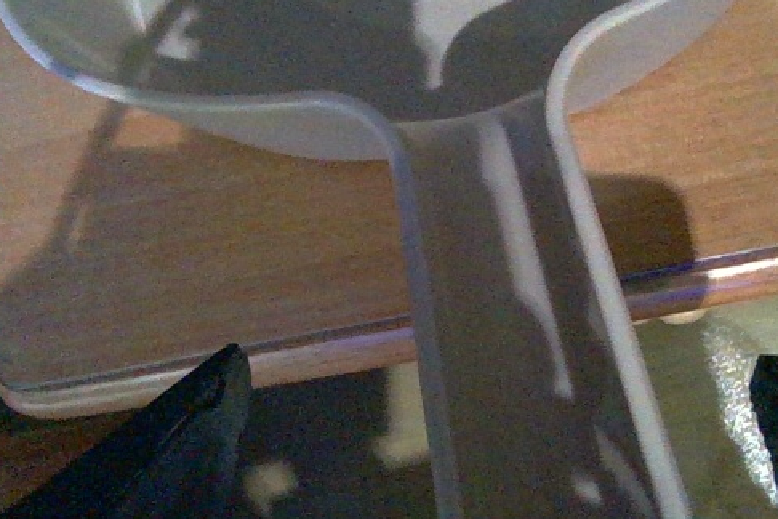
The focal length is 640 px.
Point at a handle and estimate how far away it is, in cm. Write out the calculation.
Pixel: (562, 506)
Opposite edges: (424, 396), (638, 350)
Size in pixels = sqrt((638 - 424)^2 + (396 - 350)^2) = 219 px
True size: about 2.9 cm
Distance from the camera = focal length * true size / size in pixels = 640 * 2.9 / 219 = 8.5 cm
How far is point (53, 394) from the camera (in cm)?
18.0
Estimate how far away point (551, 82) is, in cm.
10.1
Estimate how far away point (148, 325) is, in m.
0.18
